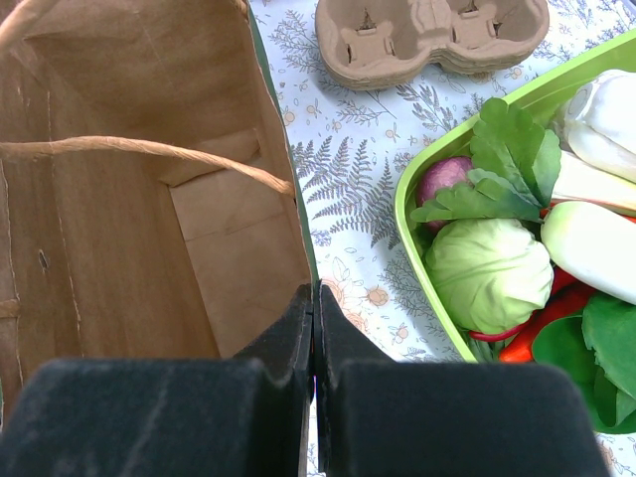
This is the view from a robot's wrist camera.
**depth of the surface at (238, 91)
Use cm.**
26.5 centimeters

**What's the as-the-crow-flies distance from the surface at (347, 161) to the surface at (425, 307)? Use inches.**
6.8 inches

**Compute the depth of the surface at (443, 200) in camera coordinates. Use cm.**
30.8 centimeters

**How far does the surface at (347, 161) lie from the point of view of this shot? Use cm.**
41.5 centimeters

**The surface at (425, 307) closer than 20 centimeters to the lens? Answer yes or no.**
no

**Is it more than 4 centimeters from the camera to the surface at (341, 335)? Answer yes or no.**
yes

